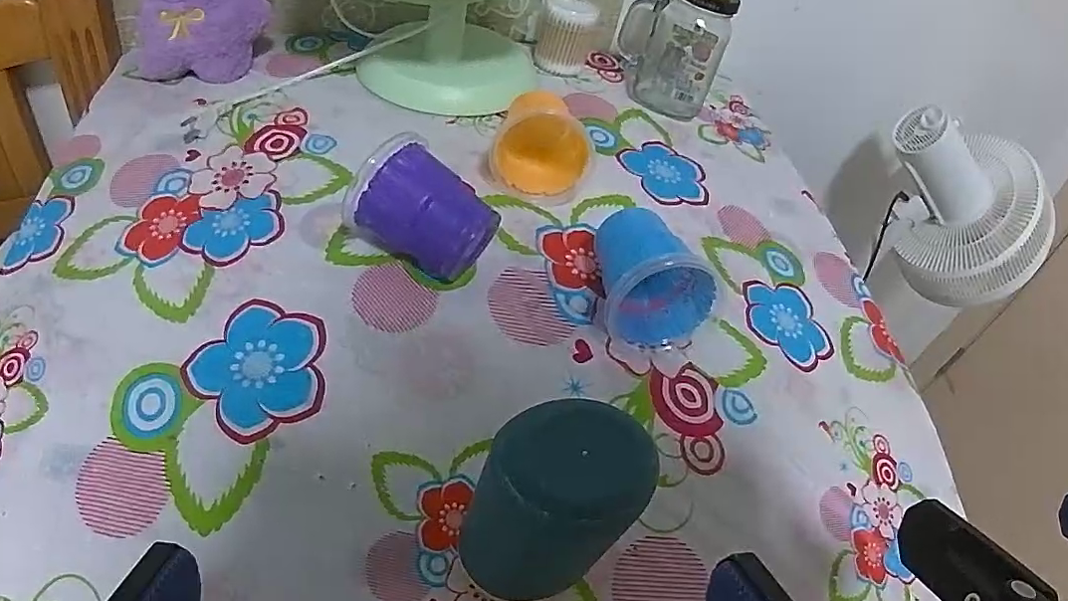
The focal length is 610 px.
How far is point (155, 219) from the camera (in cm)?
40.8
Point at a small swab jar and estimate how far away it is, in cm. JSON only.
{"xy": [563, 33], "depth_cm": 54.1}
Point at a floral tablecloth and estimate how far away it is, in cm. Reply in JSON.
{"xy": [265, 575], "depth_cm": 28.1}
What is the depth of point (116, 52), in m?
0.540
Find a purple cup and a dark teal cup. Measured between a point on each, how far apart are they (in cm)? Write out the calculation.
Purple cup: at (424, 212), depth ≈ 36.0 cm
Dark teal cup: at (558, 498), depth ≈ 20.3 cm
Offset in the image plane ≈ 14.8 cm
Depth offset = 36.0 - 20.3 = 15.7 cm
Total distance = √(offset in the image plane² + depth offset²) = √(14.8² + 15.7²) = 21.6 cm
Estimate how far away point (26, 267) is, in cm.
37.2
